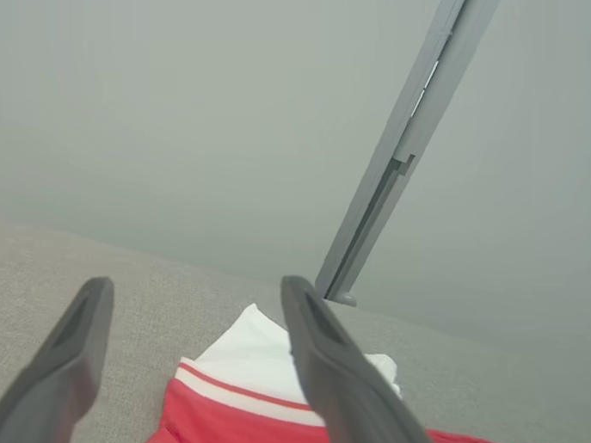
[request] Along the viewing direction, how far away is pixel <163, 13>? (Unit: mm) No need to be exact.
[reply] 566
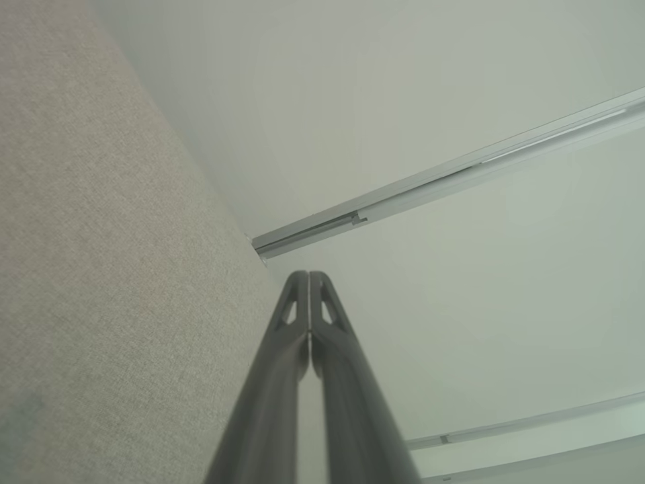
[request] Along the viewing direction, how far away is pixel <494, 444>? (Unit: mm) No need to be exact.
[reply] 1201
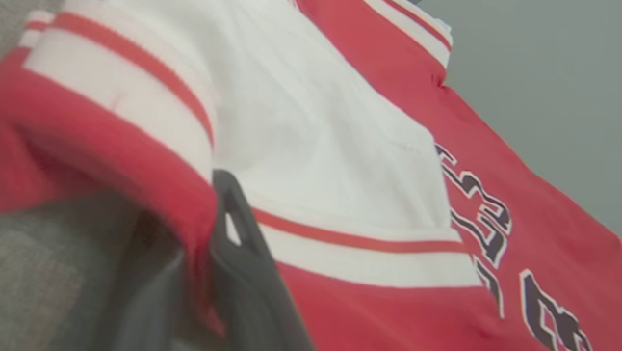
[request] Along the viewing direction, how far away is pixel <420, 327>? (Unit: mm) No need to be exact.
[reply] 149
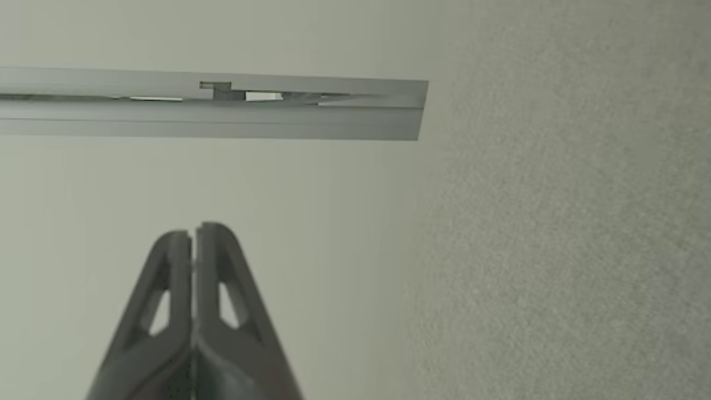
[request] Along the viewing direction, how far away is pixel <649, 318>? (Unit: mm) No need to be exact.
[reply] 233
